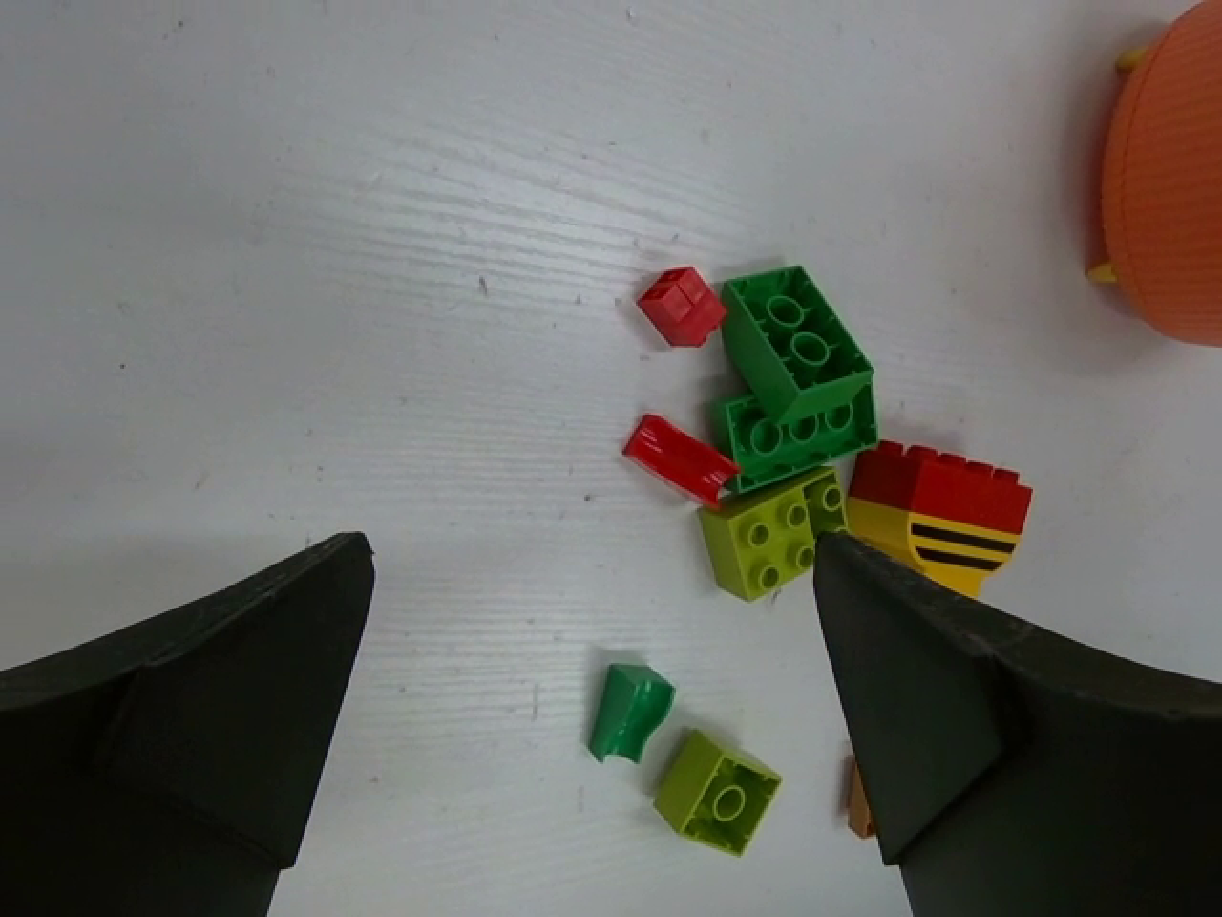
To swap the red-over-yellow striped brick at (938, 526) and the small red cube at (682, 308), which way should someone at the camera slide the red-over-yellow striped brick at (938, 526), right or left? Answer: left
A horizontal line sweeps down the photo from the top edge. Which of the small red cube at (682, 308) or the lime-yellow square brick at (716, 788) does it touch first? Answer: the small red cube
Turn this photo 90° to the right: does the red-over-yellow striped brick at (938, 526) end up below or above the lime-yellow square brick at (716, 788)? Answer: below
